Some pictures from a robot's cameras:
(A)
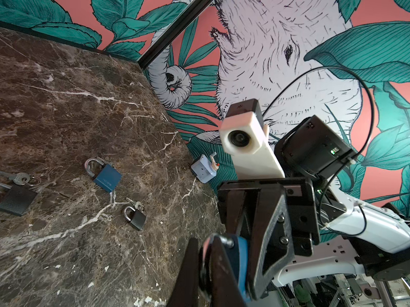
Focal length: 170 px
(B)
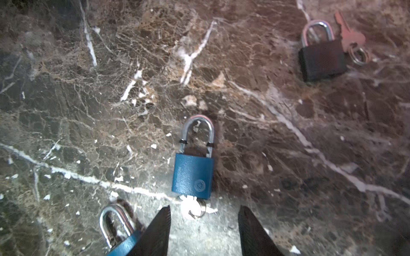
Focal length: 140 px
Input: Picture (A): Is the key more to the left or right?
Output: Left.
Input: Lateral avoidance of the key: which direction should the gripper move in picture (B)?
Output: Left.
